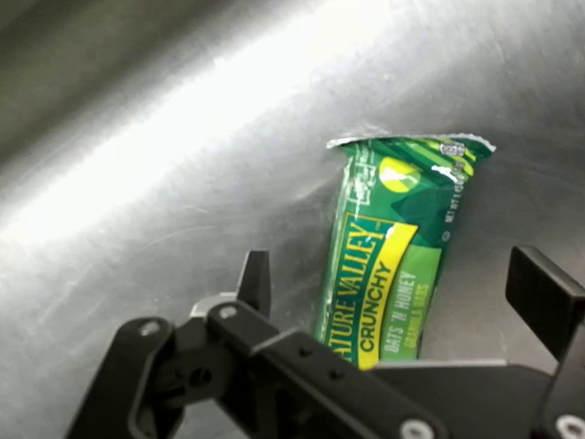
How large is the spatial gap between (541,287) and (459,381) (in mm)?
63

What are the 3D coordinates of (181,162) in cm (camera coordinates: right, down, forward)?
(-4.4, -2.3, 17.9)

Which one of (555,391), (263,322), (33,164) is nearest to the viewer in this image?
(555,391)

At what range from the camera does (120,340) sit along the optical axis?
104mm

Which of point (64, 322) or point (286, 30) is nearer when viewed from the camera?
point (286, 30)

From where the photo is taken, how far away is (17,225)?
0.191 meters

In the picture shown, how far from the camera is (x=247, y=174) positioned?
0.178 meters

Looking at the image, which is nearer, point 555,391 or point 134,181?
point 555,391

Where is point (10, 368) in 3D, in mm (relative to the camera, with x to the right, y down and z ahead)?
(-129, 68, 207)

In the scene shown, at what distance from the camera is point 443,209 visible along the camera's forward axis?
0.153 metres

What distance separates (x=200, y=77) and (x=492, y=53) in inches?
4.23

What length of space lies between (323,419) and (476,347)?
134mm

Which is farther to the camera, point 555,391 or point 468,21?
point 468,21

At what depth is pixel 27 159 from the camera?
181mm

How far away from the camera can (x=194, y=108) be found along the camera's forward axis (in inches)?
6.79

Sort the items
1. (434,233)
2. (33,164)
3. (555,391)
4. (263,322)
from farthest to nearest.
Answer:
(33,164) → (434,233) → (263,322) → (555,391)

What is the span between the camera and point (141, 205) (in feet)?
0.606

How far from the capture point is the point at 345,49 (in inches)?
6.39

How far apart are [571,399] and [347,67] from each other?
0.128 meters

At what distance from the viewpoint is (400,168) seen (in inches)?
6.03

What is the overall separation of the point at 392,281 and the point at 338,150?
5.4cm

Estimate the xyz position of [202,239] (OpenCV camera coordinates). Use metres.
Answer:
(-0.038, 0.008, 0.187)

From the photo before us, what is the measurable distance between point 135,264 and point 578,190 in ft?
0.592
